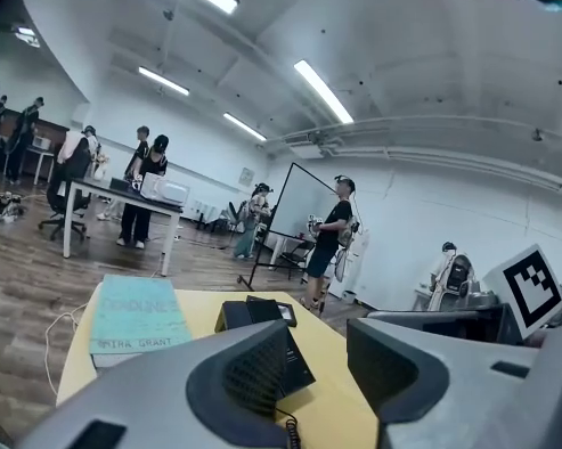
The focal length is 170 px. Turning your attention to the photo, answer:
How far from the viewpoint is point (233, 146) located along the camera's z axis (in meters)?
5.201

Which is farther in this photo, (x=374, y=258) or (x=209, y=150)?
(x=209, y=150)

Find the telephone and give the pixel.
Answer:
(298, 369)

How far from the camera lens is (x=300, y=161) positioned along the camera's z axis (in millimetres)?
5004

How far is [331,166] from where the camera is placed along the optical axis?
13.461 ft

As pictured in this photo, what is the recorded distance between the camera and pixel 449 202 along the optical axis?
202.1cm

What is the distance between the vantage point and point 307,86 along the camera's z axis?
110.32 inches

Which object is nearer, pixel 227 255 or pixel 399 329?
pixel 399 329

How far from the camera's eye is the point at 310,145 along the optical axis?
12.920 ft

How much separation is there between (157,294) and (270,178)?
224.41 inches

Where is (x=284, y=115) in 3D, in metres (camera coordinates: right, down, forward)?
(0.009, -2.708, 3.964)

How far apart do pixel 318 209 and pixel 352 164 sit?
1976mm

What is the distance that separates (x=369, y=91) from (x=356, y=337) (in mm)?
3629

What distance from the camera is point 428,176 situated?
2.389m

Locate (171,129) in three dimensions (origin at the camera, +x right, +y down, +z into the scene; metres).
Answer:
(-3.056, -2.598, 4.193)

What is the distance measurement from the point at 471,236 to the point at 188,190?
391.0 centimetres

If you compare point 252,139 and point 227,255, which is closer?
point 227,255

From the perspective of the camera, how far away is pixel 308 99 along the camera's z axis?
3150 mm
